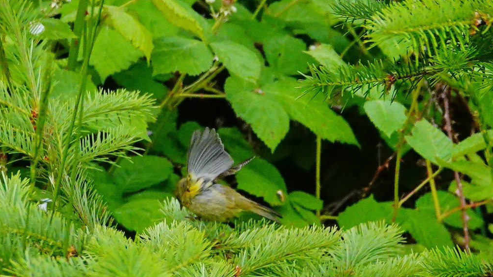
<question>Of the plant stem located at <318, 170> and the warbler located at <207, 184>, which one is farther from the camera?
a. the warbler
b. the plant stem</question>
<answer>b</answer>
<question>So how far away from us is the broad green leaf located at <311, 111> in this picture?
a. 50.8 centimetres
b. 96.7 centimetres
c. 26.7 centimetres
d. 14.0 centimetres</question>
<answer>b</answer>
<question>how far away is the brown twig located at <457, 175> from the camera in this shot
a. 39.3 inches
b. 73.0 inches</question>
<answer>a</answer>
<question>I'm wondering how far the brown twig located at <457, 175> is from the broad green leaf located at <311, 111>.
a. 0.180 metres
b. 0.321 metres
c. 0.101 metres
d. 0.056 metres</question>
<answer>a</answer>
